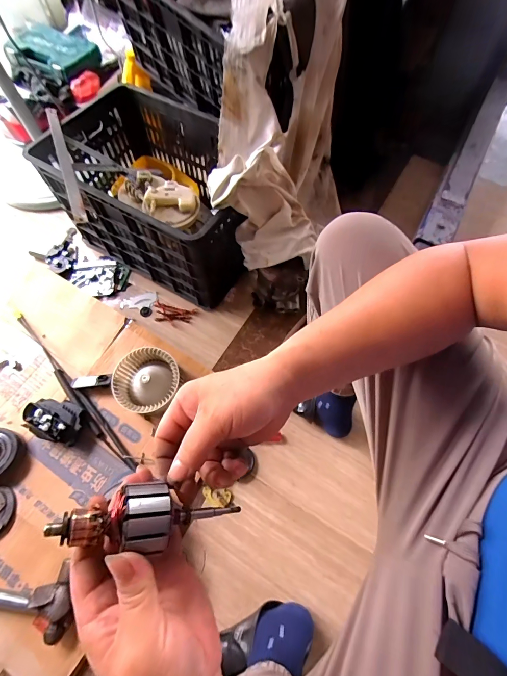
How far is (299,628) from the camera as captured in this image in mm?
546

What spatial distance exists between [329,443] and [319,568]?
0.787 ft

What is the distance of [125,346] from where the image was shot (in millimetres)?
808

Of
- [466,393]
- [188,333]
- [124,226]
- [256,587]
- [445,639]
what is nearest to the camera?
[445,639]

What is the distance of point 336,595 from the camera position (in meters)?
0.62

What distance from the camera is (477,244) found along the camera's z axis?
1.005ft

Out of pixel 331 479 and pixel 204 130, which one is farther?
pixel 204 130

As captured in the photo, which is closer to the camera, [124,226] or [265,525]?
[265,525]

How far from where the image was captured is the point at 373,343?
0.976ft

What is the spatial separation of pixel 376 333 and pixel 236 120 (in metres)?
0.66

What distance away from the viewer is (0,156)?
108.3cm

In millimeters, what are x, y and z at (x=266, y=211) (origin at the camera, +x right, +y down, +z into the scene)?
(28, -271, 703)

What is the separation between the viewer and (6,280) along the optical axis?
0.91 metres

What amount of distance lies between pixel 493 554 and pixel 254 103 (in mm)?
843

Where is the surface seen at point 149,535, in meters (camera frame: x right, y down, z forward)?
(-0.069, 0.131, 0.217)

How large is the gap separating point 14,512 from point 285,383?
0.73 meters

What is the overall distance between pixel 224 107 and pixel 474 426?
754 mm

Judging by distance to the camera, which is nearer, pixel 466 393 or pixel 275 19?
pixel 466 393

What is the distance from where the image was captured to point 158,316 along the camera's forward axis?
2.854ft

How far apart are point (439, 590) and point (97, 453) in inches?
26.35

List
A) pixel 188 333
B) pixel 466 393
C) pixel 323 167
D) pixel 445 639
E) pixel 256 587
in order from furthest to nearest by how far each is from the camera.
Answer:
pixel 323 167 > pixel 188 333 > pixel 256 587 > pixel 466 393 > pixel 445 639

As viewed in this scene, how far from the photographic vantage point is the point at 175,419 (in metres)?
0.27

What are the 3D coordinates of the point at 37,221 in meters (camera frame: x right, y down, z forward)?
(-0.677, -0.366, 1.027)
